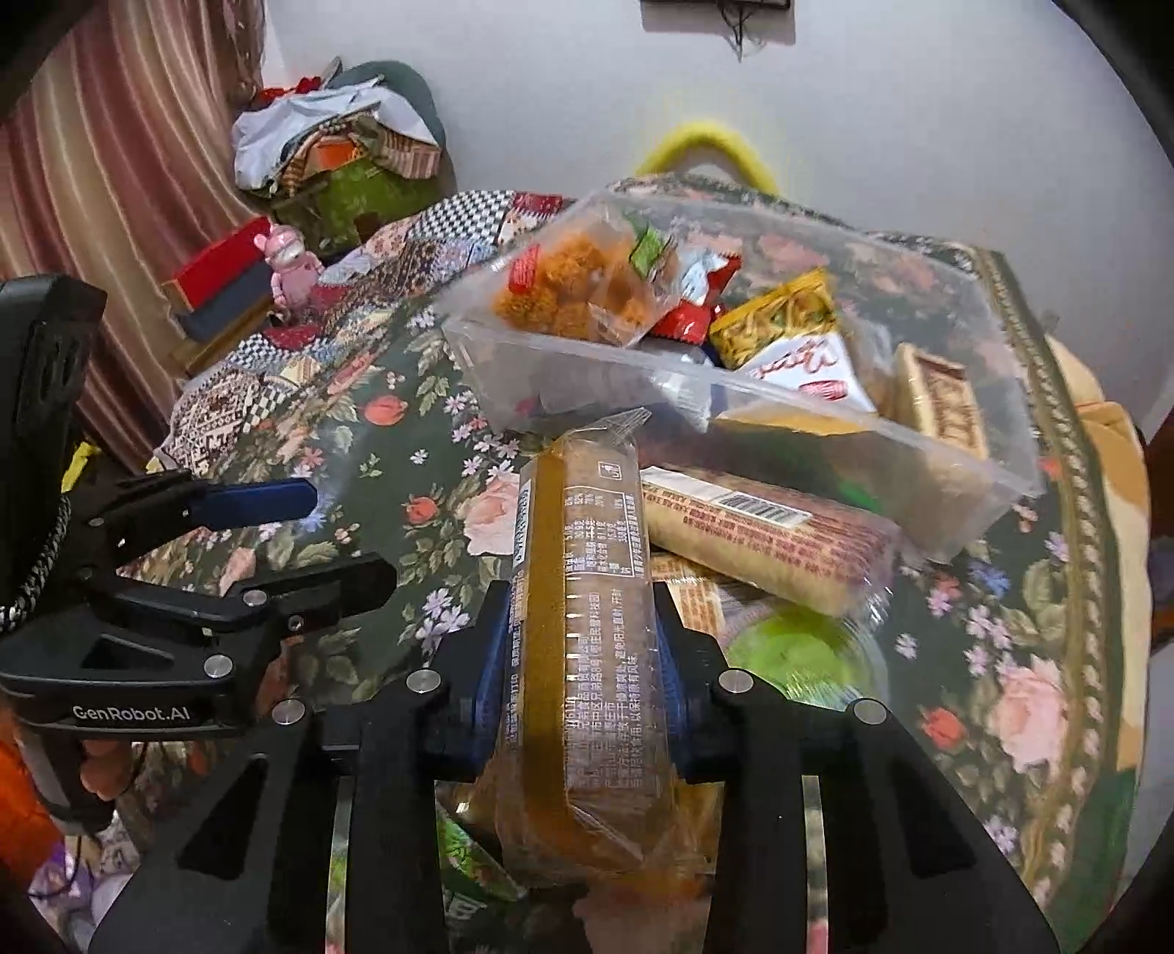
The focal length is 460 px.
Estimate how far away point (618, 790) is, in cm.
7.1
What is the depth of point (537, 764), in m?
0.076
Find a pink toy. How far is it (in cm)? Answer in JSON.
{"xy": [295, 266], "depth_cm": 73.0}
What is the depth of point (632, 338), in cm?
16.7
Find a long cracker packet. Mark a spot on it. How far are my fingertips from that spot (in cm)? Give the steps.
Where the fingertips would meet: at (577, 612), depth: about 12.9 cm
Long cracker packet: at (585, 770), depth: about 7.3 cm
Ahead = object depth - fingertip depth = 7.3 - 12.9 = -5.6 cm
Right of the fingertips: about 0.1 cm
Down from the fingertips: about 1.6 cm
Straight-line distance = sqrt(ahead^2 + right^2 + down^2) = sqrt((-5.6)^2 + 0.1^2 + 1.6^2) = 5.8 cm
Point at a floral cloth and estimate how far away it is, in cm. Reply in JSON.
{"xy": [442, 518], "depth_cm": 21.5}
